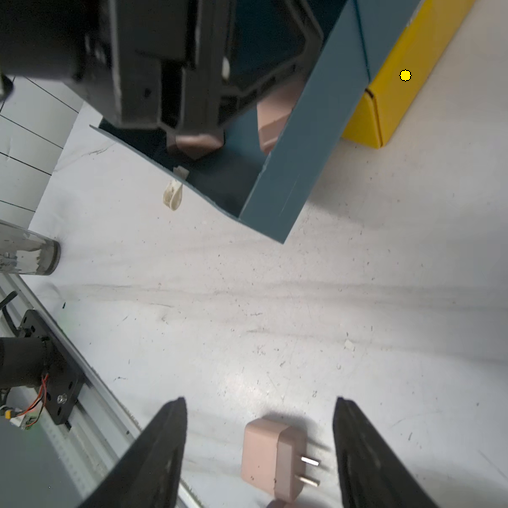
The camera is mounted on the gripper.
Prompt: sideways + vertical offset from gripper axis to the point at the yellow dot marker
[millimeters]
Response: right 110 mm, up 105 mm

